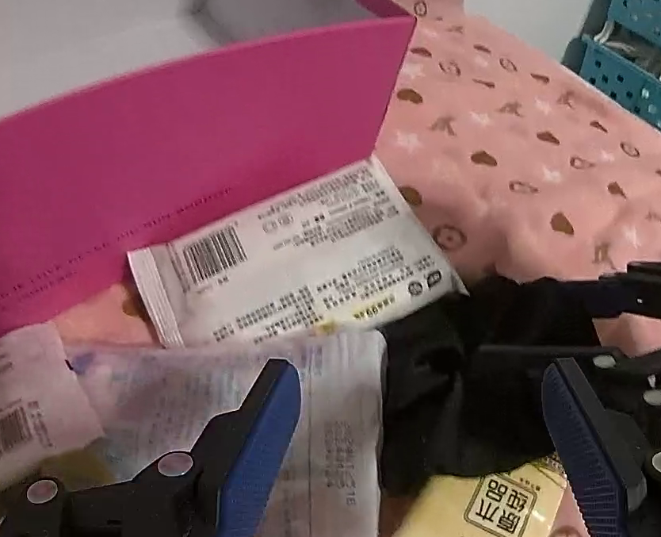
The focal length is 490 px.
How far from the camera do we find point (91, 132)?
0.152 metres

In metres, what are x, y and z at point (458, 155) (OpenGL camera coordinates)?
(0.085, 0.076, -0.314)

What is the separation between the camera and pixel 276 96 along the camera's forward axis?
19.7 cm

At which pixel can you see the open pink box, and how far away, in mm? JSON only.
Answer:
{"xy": [103, 153], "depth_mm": 162}

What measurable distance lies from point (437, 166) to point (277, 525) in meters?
0.237

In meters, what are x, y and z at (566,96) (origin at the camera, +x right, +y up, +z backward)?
(0.217, 0.162, -0.398)

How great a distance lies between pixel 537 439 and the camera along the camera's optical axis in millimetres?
140

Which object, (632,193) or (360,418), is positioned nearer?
(360,418)

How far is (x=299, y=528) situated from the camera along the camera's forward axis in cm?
13.3

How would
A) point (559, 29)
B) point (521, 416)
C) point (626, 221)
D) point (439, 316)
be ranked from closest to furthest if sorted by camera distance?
point (521, 416) < point (439, 316) < point (626, 221) < point (559, 29)

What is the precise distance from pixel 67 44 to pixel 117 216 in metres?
0.238

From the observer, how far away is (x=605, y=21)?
736mm

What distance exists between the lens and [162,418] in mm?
156

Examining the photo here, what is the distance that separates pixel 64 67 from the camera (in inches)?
12.21

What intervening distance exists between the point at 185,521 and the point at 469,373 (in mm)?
112

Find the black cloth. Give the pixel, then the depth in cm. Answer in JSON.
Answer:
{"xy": [460, 375], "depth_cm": 15.7}

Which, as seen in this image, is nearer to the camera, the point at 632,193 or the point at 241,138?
the point at 241,138

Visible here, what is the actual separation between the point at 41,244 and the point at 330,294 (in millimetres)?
120

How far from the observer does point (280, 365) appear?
116 mm

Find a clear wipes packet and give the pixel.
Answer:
(338, 441)
